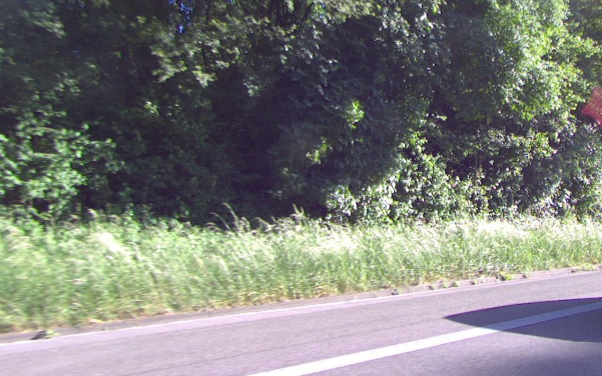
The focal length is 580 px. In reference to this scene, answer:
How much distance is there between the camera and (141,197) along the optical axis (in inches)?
470

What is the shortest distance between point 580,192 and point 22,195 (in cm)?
1896

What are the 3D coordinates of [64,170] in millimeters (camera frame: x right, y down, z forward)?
(-4202, -297, 10828)

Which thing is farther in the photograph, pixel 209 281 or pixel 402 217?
pixel 402 217

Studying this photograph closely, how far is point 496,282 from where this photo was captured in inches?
443

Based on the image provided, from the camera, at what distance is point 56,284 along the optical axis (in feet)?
24.9

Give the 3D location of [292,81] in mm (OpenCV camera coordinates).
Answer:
(-179, -2326, 13303)

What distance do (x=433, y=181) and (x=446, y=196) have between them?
73cm

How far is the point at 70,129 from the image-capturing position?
10.8 m

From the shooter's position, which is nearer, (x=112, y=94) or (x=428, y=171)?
(x=112, y=94)

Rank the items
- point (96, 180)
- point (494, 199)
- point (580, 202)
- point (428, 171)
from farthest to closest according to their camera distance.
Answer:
point (580, 202) → point (494, 199) → point (428, 171) → point (96, 180)

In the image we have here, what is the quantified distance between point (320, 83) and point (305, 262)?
4582 millimetres

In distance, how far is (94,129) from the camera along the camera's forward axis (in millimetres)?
12131

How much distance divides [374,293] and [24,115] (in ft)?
22.5

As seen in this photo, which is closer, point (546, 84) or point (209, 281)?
point (209, 281)

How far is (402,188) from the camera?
54.1 ft

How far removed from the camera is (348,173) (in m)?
13.3

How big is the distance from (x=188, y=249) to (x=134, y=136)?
2.75 m

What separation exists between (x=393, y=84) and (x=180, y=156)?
522cm

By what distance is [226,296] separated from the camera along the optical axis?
857 cm

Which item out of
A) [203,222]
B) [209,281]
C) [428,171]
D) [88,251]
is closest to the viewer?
[88,251]

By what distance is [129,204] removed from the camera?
11.9m

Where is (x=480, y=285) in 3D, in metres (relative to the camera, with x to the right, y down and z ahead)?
(3.48, 1.81, 10.89)
